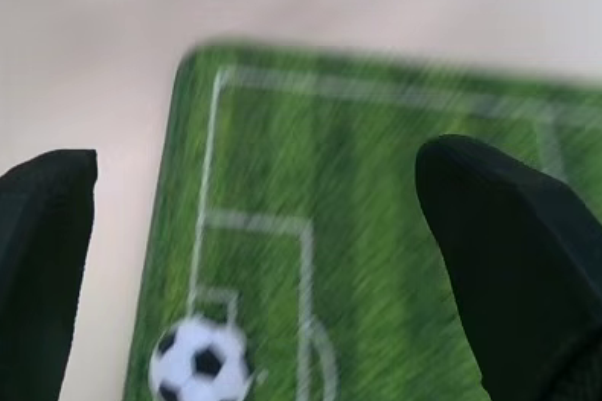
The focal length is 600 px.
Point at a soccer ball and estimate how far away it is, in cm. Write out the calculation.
Pixel: (201, 374)
Edges: (150, 372), (252, 372)
Apparent size = 252 - 150 = 102 px
Actual size ≈ 2.6 cm
Depth = focal length · actual size / apparent size = 600 · 2.6 / 102 = 15.3 cm
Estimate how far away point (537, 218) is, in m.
0.069
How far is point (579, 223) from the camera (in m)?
0.068
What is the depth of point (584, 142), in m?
0.197
